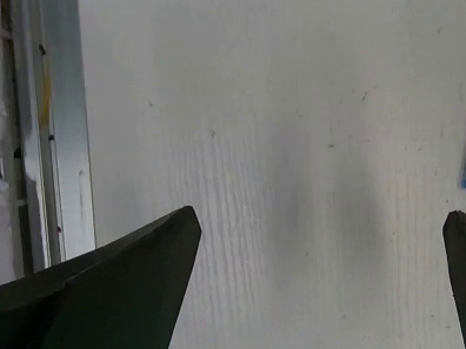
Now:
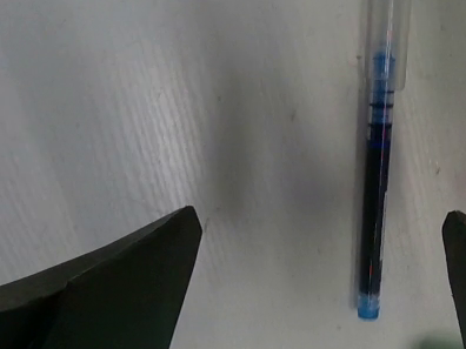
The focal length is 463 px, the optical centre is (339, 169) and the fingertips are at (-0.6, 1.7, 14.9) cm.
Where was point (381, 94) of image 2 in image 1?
out of view
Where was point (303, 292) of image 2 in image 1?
[423, 165]
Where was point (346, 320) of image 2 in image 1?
[453, 196]
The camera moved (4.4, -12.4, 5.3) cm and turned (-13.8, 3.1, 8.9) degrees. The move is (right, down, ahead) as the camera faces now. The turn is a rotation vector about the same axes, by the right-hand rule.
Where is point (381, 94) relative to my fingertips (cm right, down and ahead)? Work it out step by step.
Match in image 1: out of view, so can't triangulate
Depth ≈ 17.6 cm
Right of the camera = (x − centre x) × depth ÷ focal length = (381 − 339) × 17.6 ÷ 463 = 1.6 cm
Down from the camera = (y − centre y) × depth ÷ focal length = (94 − 169) × 17.6 ÷ 463 = -2.9 cm
From the fingertips = (right, down, depth) − fingertips = (1.6, -2.9, 17.6) − (-0.6, 1.7, 14.9) = (2.2, -4.6, 2.7) cm
Would the fingertips close on that exact spot? no
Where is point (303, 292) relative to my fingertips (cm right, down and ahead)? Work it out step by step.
Match in image 1: (423, 165)
Lens distortion: small
Without the rotation = (423, 165) rotated by (13.8, -3.1, -8.9) degrees = (389, 40)
Disparity in y = 40 − 292 = -252 px
Pixels from centre = 40 − 169 = -129 px
Depth = (focal length × move down − pixels from centre × move ahead) ÷ disparity = (463 × (-12.4) − (-129) × 5.3) ÷ (-252) = (-5741.2 − (-683.7)) ÷ (-252) = -5057.5 ÷ (-252) = 20.1 cm
Right of the camera = (x − centre x) × depth ÷ focal length = (303 − 339) × 20.1 ÷ 463 = -1.6 cm
Down from the camera = (y − centre y) × depth ÷ focal length = (292 − 169) × 20.1 ÷ 463 = 5.3 cm
From the fingertips = (right, down, depth) − fingertips = (-1.6, 5.3, 20.1) − (-0.6, 1.7, 14.9) = (-1.0, 3.6, 5.2) cm
Would the fingertips close on that exact spot? no
